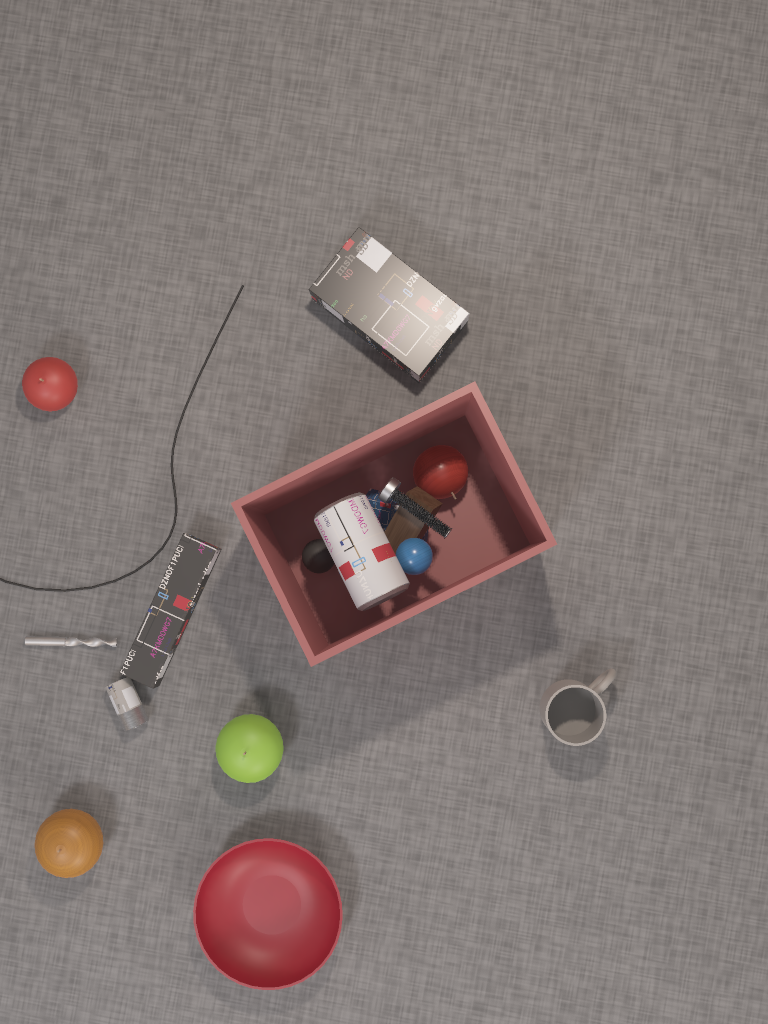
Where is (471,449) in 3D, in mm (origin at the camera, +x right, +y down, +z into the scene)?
(110, -79, 1642)

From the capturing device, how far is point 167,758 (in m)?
1.638

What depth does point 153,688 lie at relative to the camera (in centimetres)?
160.5

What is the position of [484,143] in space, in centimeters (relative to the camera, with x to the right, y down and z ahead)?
(12.8, -47.1, 166.2)

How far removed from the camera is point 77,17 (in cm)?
168.5

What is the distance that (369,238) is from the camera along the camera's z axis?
62.85 inches

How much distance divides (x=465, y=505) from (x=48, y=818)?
64.2 centimetres

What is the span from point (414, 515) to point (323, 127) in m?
0.539

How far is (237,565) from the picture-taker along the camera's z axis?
1.647m

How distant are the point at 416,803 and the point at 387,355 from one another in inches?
22.08

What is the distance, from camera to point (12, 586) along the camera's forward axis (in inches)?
65.11

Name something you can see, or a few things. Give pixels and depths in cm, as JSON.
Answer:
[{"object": "ball", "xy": [317, 556], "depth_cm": 159.9}, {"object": "mug", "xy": [575, 709], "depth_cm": 162.2}]

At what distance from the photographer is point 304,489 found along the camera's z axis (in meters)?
1.578

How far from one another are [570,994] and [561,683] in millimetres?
388

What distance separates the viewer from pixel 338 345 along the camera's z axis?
1656 mm
